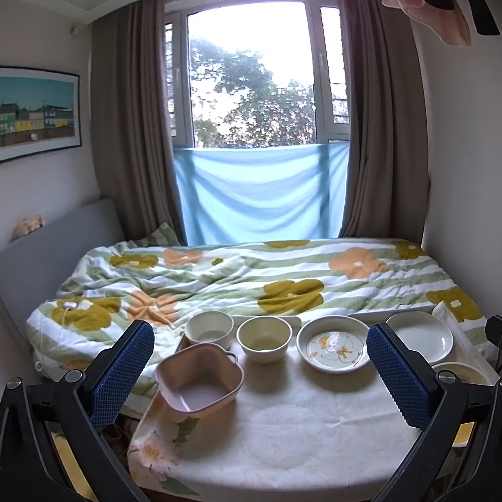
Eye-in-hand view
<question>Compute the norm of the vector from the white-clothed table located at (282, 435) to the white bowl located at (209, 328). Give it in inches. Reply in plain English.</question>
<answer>Estimated: 12.4 inches.</answer>
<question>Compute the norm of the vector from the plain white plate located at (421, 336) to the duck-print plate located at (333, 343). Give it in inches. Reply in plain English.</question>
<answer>Estimated: 9.1 inches.</answer>
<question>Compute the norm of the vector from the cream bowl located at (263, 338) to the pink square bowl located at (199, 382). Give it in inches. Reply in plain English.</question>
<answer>Estimated: 6.9 inches.</answer>
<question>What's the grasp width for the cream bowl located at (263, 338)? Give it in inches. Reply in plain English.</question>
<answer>Just about 4.6 inches.</answer>
